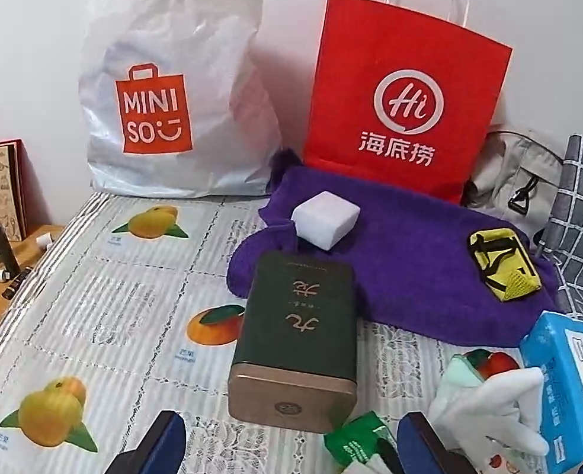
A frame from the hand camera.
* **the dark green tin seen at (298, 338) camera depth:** 224 mm.
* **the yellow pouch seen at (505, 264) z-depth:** 402 mm.
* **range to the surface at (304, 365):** 209 mm.
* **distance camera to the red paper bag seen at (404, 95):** 405 mm.
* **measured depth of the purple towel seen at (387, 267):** 389 mm.
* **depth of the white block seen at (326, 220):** 373 mm.
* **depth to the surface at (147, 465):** 72 mm.
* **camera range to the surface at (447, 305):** 309 mm.
